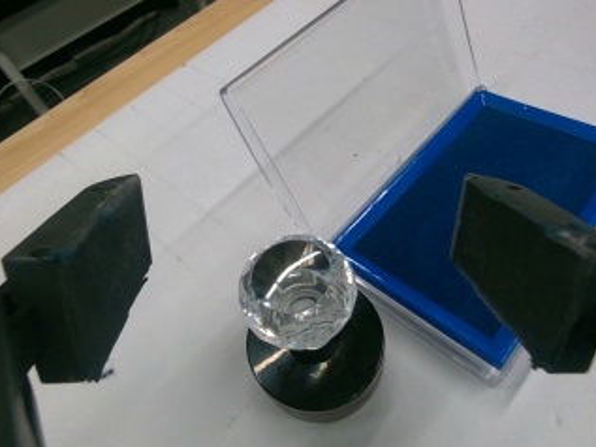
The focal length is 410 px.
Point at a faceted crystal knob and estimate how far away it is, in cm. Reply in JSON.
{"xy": [298, 290], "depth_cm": 11.6}
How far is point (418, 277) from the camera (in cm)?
17.0
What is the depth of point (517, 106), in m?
0.213
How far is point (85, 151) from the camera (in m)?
0.292
